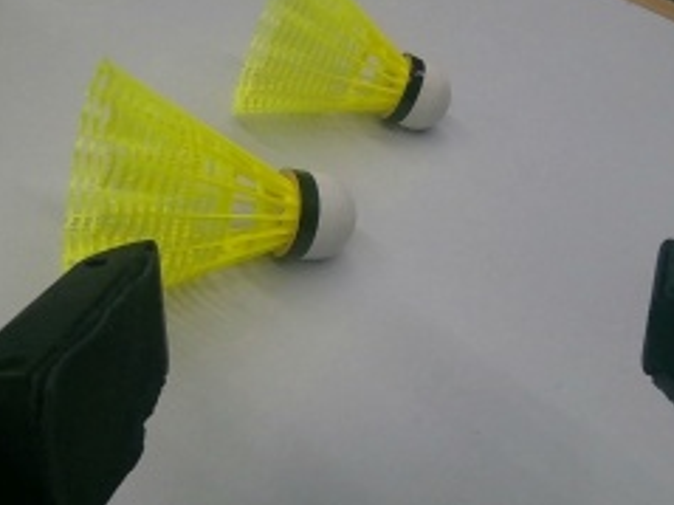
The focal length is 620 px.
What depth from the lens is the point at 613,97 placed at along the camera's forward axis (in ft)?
0.989

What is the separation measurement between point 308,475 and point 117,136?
9.3 cm

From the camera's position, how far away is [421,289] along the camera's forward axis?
195 mm

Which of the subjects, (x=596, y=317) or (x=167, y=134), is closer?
(x=167, y=134)

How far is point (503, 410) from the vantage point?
172 millimetres

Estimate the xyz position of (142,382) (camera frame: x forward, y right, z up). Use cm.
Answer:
(8.6, -2.7, -1.8)

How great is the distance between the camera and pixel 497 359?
18.3 centimetres

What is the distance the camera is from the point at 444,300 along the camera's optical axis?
194 mm

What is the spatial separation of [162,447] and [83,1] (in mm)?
211

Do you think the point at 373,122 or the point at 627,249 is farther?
the point at 373,122

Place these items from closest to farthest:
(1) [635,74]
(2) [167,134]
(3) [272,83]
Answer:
(2) [167,134] < (3) [272,83] < (1) [635,74]

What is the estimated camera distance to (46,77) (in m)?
0.230

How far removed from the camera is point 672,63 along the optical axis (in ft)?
1.114

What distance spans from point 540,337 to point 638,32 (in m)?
0.260

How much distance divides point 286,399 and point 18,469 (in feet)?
0.331

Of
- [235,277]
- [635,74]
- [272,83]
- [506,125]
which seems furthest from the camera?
[635,74]

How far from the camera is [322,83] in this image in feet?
0.722

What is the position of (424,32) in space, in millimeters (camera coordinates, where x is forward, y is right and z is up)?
(309, 45, 113)

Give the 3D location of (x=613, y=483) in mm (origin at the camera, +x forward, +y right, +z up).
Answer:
(163, 74, -62)

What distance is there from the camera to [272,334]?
0.174 metres

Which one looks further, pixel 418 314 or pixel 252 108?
pixel 252 108

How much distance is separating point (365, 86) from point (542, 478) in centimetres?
14.4
